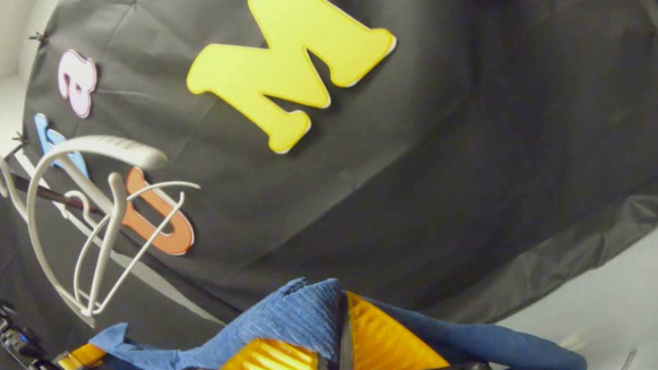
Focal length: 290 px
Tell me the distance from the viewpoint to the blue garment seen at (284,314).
About 0.108 meters from the camera.
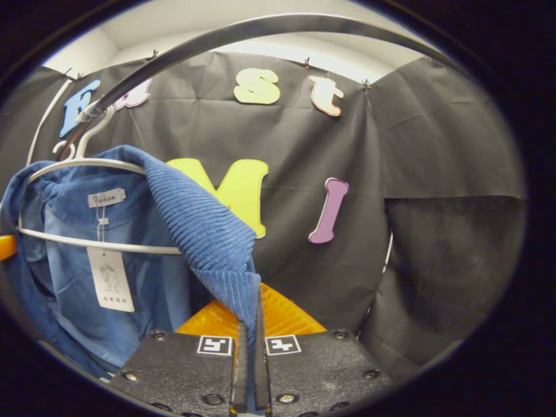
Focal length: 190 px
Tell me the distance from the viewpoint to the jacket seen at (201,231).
About 0.110 meters from the camera.
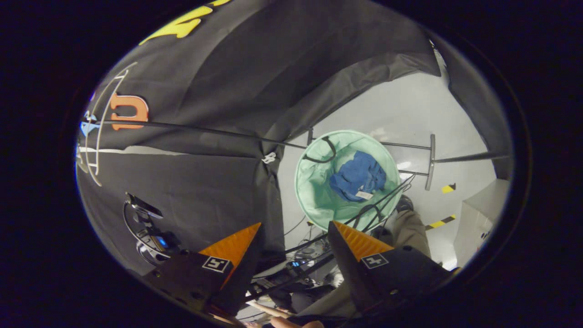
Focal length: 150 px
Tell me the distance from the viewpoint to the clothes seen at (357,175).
About 0.620 meters from the camera.
